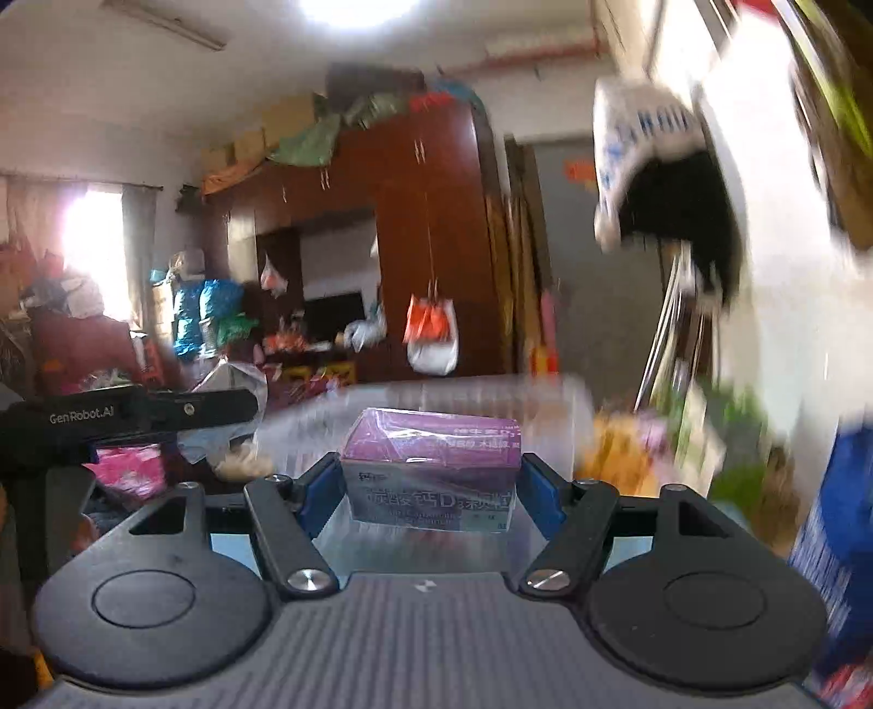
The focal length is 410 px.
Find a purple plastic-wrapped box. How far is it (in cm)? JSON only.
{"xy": [413, 468], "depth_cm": 11.9}
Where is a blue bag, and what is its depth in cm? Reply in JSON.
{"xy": [219, 296], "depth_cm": 299.3}
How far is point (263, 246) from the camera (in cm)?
315.1
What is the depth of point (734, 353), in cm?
109.5
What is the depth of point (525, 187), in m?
2.714
